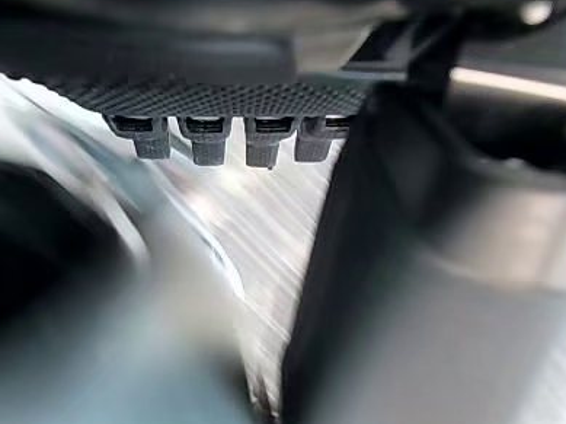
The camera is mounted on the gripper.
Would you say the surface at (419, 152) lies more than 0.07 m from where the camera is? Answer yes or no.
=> No
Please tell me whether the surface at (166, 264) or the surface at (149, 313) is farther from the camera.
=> surface at (166, 264)
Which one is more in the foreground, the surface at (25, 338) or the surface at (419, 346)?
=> surface at (419, 346)
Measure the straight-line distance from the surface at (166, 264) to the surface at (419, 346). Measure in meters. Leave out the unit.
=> 0.093
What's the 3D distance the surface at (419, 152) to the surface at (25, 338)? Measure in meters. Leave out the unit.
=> 0.091
